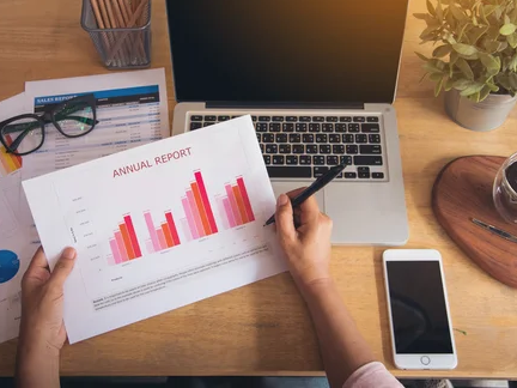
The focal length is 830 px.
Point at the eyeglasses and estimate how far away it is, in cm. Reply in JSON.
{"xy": [35, 125], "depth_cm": 109.3}
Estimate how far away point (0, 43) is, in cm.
117.6
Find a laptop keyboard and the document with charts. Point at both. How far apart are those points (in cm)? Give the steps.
Laptop keyboard: at (314, 144), depth ≈ 107.0 cm
Document with charts: at (159, 226), depth ≈ 100.5 cm
Gap across the image ≈ 21.5 cm
Depth gap = 107.0 − 100.5 = 6.5 cm
Straight-line distance = √(gap across the image² + depth gap²) = √(21.5² + 6.5²) = 22.5 cm
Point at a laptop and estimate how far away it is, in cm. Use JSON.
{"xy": [300, 79], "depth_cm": 107.1}
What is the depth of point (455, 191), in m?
1.04
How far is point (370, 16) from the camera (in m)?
1.02
